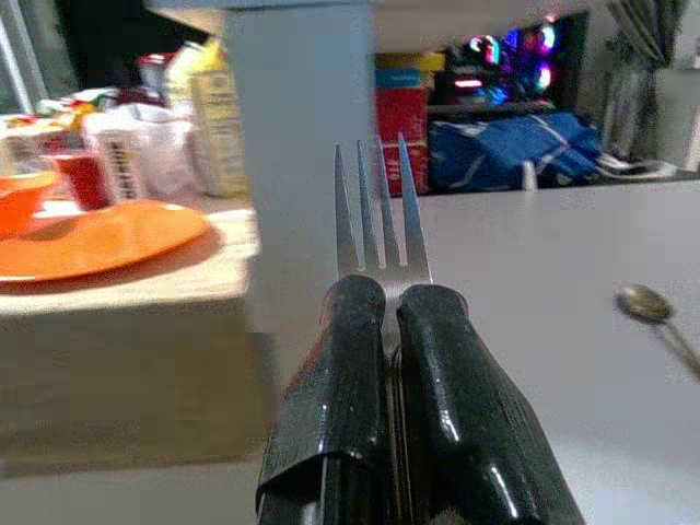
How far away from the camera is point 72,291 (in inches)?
14.71

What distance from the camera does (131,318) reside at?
1.126 feet

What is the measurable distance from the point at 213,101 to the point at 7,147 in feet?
1.30

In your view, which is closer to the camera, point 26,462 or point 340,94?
point 340,94

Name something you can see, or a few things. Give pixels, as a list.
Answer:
- metal fork (372,270)

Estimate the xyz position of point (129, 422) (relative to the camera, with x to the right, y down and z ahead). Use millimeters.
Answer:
(-199, 143, 389)

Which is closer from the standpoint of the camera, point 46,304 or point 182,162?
point 46,304

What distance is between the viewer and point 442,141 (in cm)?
91.0

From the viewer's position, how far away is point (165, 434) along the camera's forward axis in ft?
1.30

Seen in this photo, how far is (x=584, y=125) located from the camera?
3.095 ft

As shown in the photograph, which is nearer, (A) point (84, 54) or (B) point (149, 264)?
(B) point (149, 264)

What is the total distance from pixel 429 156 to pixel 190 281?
2.201 feet

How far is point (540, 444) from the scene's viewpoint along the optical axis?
61 mm

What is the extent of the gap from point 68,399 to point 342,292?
38.6cm

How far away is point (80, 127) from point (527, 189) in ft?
2.65

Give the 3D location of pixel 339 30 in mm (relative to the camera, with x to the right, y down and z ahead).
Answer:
(-9, -142, 269)

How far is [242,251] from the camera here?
1.426 feet

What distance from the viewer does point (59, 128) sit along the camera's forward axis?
0.70 m
